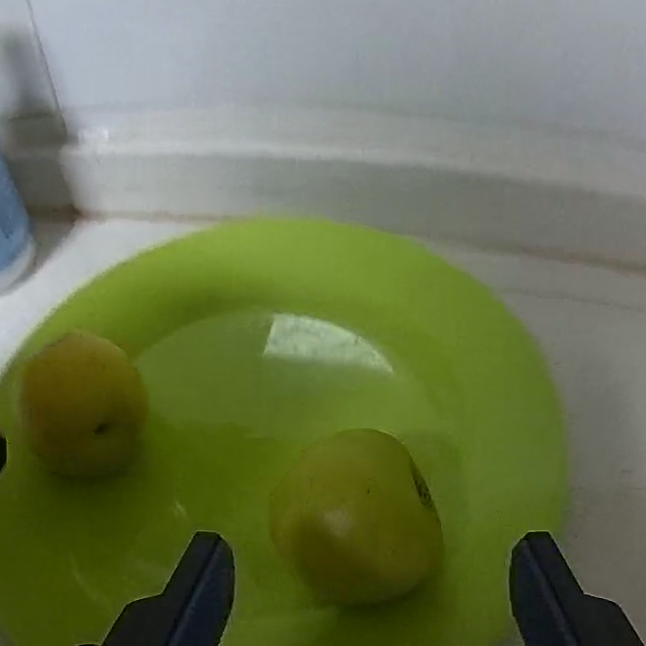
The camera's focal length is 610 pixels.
To grasp the green fruit @ (354, 514), the gripper must open about 4.6cm.
Measured from the camera, the farther of the green fruit @ (354, 514) and the green plate is the green plate.
